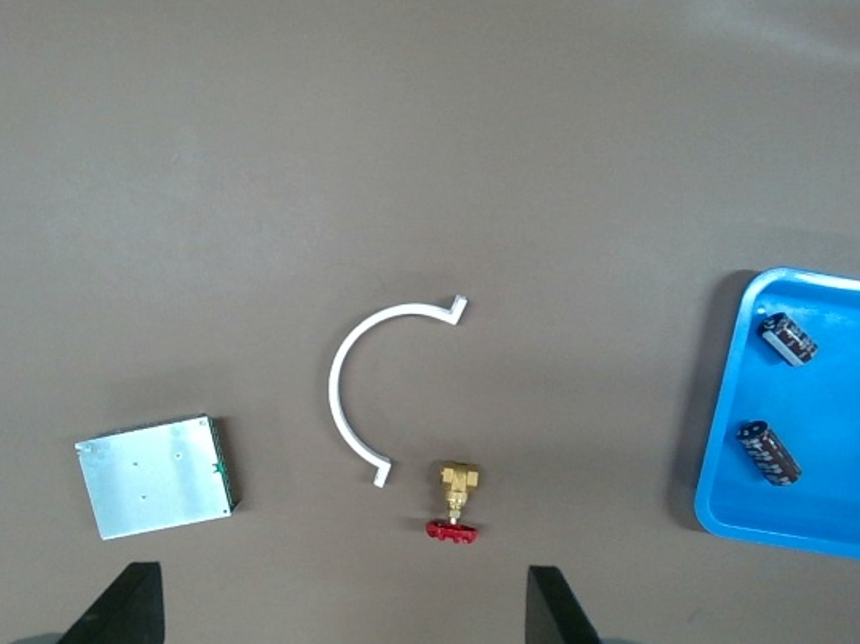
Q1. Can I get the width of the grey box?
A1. That'd be about 13 centimeters.

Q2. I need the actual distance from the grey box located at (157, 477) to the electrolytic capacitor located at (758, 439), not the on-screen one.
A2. It comes to 57 centimeters.

